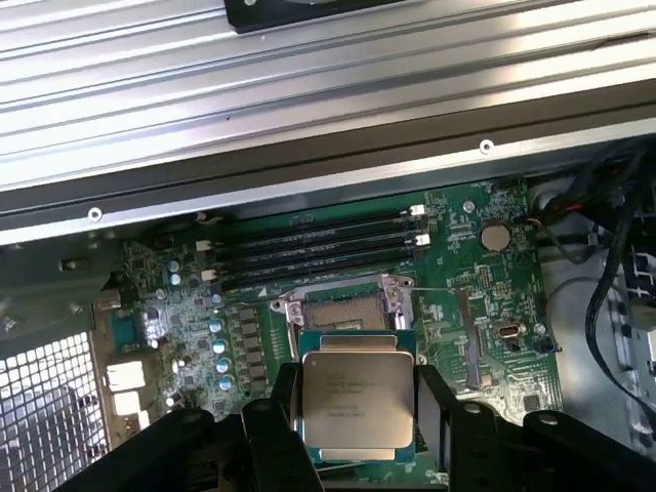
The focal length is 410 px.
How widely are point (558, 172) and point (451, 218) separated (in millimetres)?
89

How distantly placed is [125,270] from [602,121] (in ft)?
0.965

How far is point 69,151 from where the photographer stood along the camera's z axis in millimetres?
315

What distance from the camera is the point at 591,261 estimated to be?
11.85 inches

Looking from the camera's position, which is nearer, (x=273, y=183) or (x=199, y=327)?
(x=273, y=183)

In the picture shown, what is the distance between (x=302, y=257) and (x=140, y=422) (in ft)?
0.531

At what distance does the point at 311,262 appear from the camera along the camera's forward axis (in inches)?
11.45

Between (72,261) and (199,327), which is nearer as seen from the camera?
(72,261)

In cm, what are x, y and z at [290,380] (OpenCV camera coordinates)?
(-1.2, 4.1, 12.7)

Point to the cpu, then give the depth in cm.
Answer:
(356, 394), 13.7 cm

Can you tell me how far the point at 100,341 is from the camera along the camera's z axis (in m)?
0.267

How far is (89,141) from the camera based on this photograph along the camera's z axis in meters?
0.317

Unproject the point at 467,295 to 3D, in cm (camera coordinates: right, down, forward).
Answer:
(10.1, 3.2, 28.9)

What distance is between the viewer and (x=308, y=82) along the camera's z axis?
31.4 cm

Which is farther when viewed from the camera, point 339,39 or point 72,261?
point 339,39

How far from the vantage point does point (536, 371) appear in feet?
0.947

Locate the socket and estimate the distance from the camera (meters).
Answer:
(343, 308), 0.285 meters

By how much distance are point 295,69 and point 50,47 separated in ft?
0.653

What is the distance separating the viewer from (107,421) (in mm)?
258
